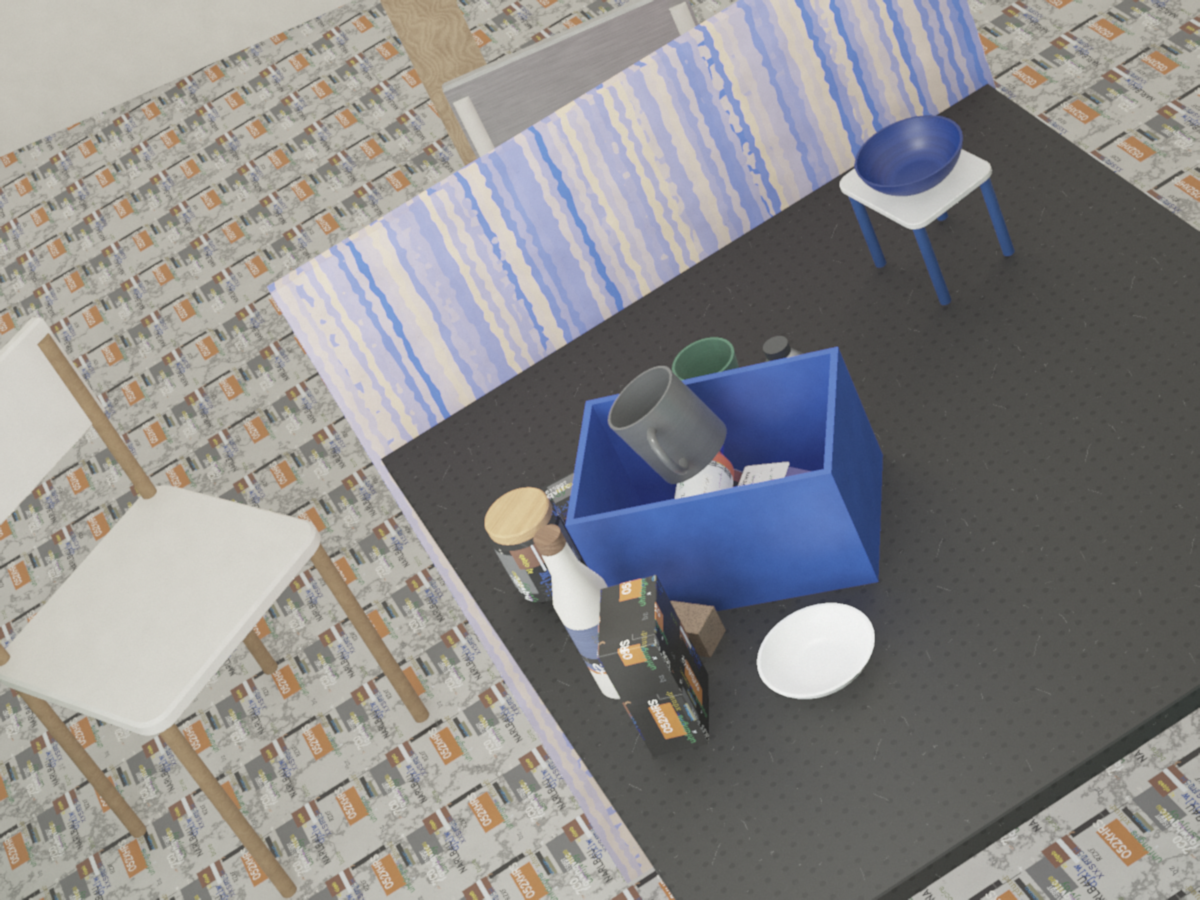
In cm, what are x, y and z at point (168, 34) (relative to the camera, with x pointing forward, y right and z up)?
(609.0, -108.8, 104.8)

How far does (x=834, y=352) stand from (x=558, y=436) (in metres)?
0.479

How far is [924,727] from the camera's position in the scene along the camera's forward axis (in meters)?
2.447

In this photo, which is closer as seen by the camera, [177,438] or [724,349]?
[724,349]

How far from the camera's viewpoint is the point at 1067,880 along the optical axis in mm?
3391

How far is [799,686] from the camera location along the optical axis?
254.5 centimetres

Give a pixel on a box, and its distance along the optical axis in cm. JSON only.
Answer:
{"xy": [653, 666], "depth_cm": 246.2}

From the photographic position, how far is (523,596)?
9.196ft

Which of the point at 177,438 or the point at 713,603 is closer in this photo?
the point at 713,603

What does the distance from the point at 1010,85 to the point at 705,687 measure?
2524 mm

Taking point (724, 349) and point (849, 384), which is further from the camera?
point (724, 349)

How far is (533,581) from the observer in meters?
2.766

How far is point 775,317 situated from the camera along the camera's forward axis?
118.79 inches

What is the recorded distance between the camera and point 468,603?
3.293 m

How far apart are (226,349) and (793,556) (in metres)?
2.778

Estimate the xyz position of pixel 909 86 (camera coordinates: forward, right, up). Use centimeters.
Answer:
(316.6, 40.6, 47.7)

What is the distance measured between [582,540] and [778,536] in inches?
8.41

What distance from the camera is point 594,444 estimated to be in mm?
2728
